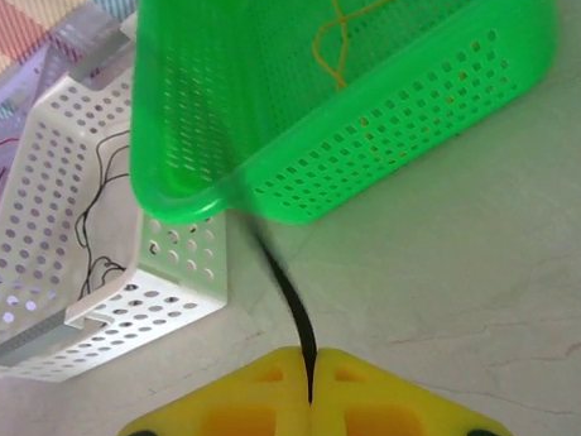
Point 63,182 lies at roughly 0.51m from the camera.
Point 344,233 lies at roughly 0.30m from the camera.
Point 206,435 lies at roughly 0.07m from the camera.
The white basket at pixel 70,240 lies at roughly 0.49m from the camera.
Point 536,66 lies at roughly 0.24m from the camera.
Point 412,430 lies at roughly 0.07m from the camera.
